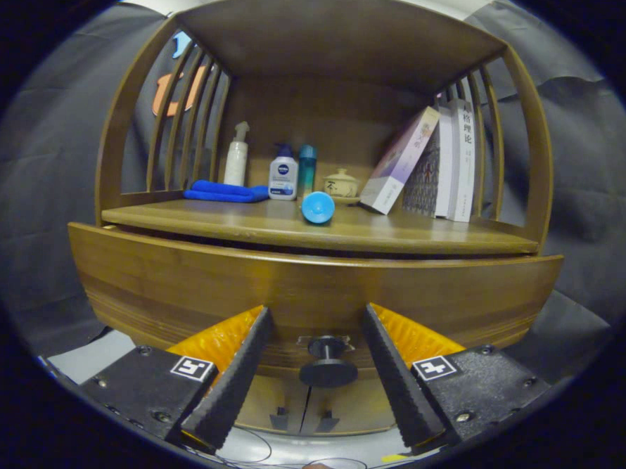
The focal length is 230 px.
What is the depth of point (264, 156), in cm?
50.2
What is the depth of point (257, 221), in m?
0.209
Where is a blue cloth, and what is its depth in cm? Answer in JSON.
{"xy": [205, 190], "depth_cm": 37.0}
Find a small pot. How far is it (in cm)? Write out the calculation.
Pixel: (342, 185)
Edge pixels: (324, 180), (358, 184)
Apparent span = sqrt((358 - 324)^2 + (184 - 180)^2) = 34 px
Physical span: about 6.8 cm
Distance from the camera = focal length * physical span / apparent span = 230 * 6.8 / 34 = 46.0 cm
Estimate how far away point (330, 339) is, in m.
0.142
